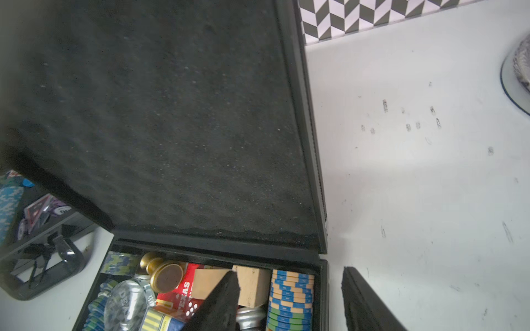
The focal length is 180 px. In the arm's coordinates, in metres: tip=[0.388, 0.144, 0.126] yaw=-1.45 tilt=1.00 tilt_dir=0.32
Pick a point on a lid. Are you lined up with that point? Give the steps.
Lid: pixel (172, 136)
Where the gripper would land, going straight down: (300, 279)
Offset right in the image ≈ -0.053 m
Offset up in the image ≈ 0.069 m
Image right, in the arm's axes = (cos(yaw), sin(yaw)) = (cos(-1.45), sin(-1.45)) = (0.121, -0.993)
Image up, in the arm's axes = (-sin(yaw), cos(yaw)) = (0.993, 0.121)
Move = offset right * image right + offset up * image up = -0.053 * (0.121, -0.993) + 0.069 * (0.993, 0.121) = (0.062, 0.061) m
Goal = tip + move = (0.388, 0.144) + (0.062, 0.061) = (0.450, 0.205) m
Distance to move = sqrt(0.062^2 + 0.061^2) = 0.087 m
Lined up (within 0.02 m)? 0.087 >= 0.02, so no
